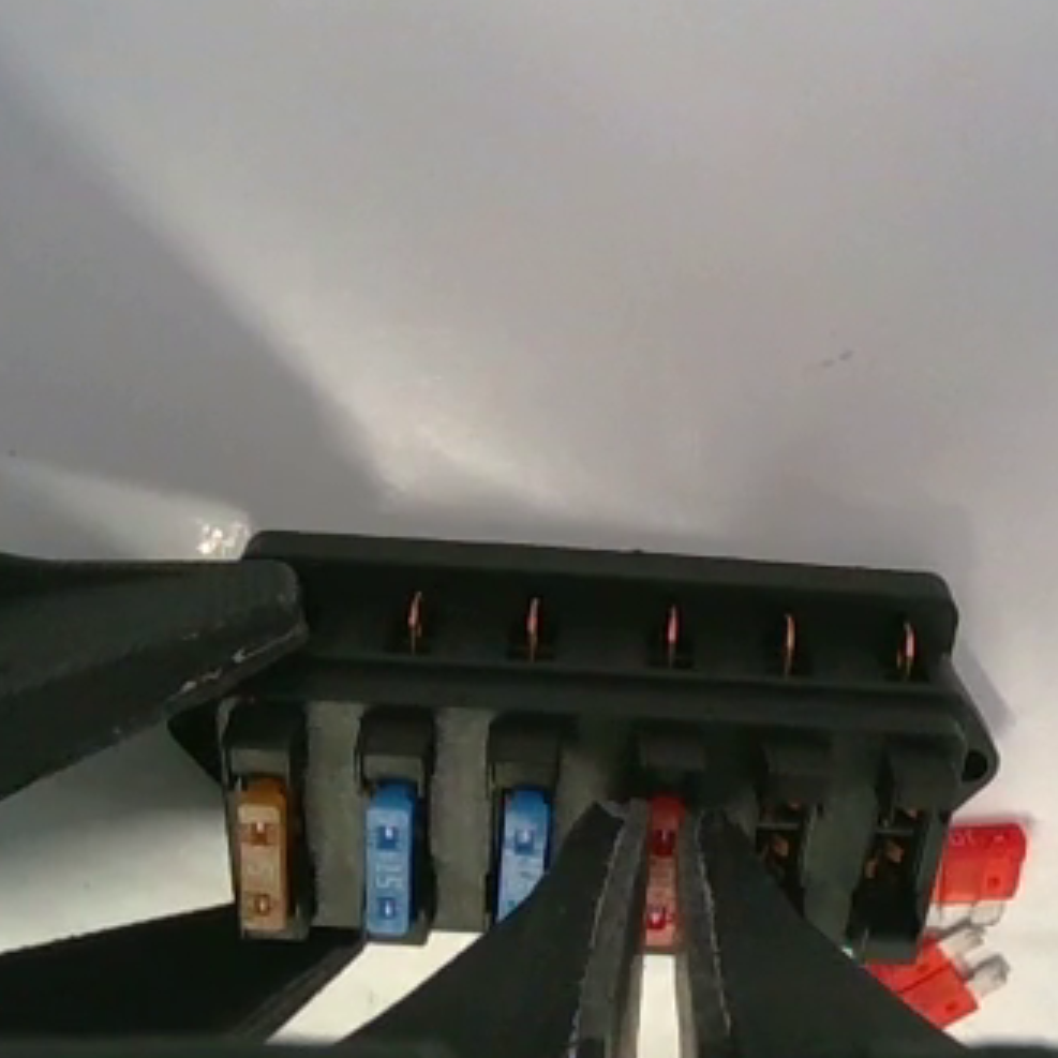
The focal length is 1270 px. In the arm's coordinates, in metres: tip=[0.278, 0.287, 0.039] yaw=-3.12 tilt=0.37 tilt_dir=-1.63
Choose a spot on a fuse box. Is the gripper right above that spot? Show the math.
Fuse box: at (609, 631)
Going straight down, the gripper lands at: (633, 792)
Gap right in the picture ≈ -0.004 m
Gap up in the picture ≈ 0.014 m
Picture right, in the arm's axes = (cos(yaw), sin(yaw)) = (cos(-3.12), sin(-3.12)) = (-1.000, -0.022)
Picture up, in the arm's axes = (-sin(yaw), cos(yaw)) = (0.022, -1.000)
Move = gap right × picture right + gap up × picture up = -0.004 × (-1.000, -0.022) + 0.014 × (0.022, -1.000) = (0.004, -0.014) m
Goal = tip + move = (0.278, 0.287) + (0.004, -0.014) = (0.282, 0.273) m
Distance to move = √(0.004² + (-0.014)²) = 0.015 m
Lined up (within 0.02 m)? 0.015 < 0.02, so yes
